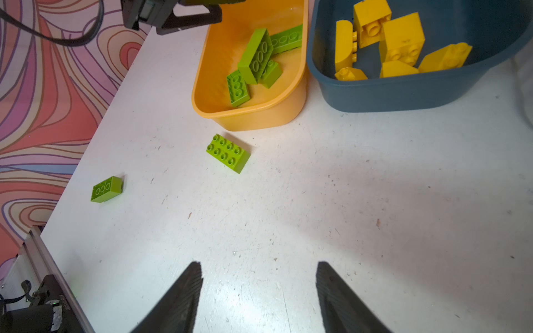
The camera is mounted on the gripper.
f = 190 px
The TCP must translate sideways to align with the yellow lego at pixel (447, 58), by 18.2 cm right.
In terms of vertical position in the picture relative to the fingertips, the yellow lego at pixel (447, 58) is further up.
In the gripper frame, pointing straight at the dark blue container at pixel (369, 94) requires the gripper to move up.
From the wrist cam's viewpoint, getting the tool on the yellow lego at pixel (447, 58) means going up.
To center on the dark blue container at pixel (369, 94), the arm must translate right.
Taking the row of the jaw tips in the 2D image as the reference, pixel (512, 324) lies below it.
